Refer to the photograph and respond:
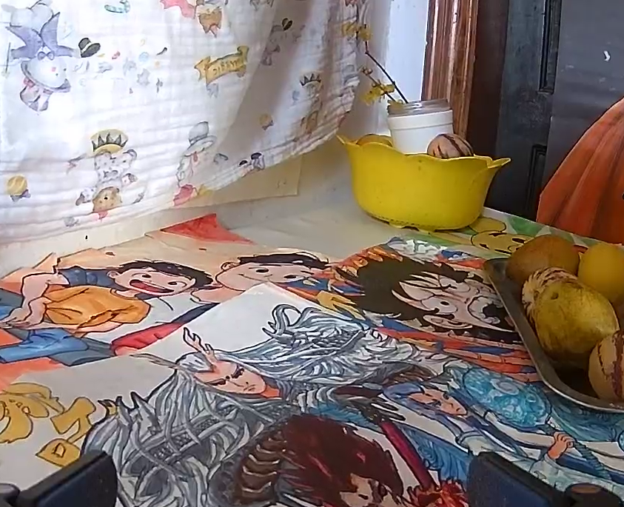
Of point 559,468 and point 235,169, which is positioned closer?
point 559,468

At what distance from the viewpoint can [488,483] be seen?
0.119 meters

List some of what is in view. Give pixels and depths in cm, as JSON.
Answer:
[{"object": "green-yellow mango", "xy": [576, 318], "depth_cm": 30.2}, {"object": "striped fruit", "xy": [448, 146], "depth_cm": 60.6}, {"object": "lemon", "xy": [605, 270], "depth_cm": 43.3}, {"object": "yellow bowl", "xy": [420, 187], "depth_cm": 62.9}, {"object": "white jar", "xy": [420, 124], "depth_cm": 64.0}]

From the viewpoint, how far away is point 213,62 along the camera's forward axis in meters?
0.453

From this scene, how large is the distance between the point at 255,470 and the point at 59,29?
305 millimetres

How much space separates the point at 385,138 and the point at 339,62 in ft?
0.375

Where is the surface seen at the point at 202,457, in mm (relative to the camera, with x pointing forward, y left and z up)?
(195, 42, -77)

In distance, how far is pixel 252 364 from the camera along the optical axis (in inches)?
11.56

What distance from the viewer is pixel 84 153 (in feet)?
1.175

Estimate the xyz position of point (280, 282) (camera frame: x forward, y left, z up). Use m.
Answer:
(0.438, 0.025, -0.023)

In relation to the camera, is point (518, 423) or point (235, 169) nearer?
point (518, 423)

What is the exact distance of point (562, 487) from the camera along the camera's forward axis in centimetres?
21.2

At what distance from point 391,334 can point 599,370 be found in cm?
13.5

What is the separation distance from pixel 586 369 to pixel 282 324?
19.6 centimetres

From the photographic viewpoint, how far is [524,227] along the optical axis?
2.426 ft

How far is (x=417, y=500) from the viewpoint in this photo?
0.609ft

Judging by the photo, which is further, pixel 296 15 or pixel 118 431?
pixel 296 15

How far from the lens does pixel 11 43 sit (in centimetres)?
29.6
